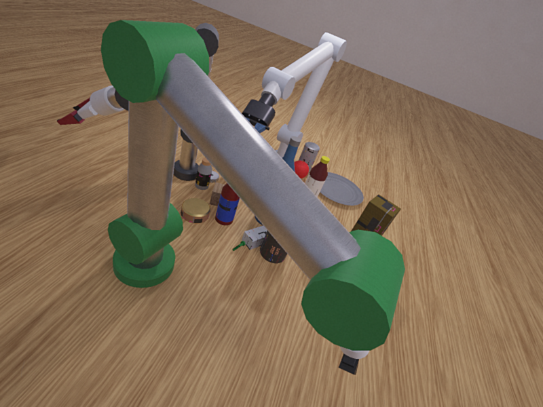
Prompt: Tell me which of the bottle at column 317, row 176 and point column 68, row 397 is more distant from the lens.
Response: The bottle at column 317, row 176

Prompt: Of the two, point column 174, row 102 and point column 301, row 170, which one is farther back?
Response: Point column 301, row 170

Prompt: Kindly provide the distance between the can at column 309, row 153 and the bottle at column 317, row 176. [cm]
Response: 22.9 cm

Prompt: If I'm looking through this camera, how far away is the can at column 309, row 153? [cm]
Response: 128.1 cm

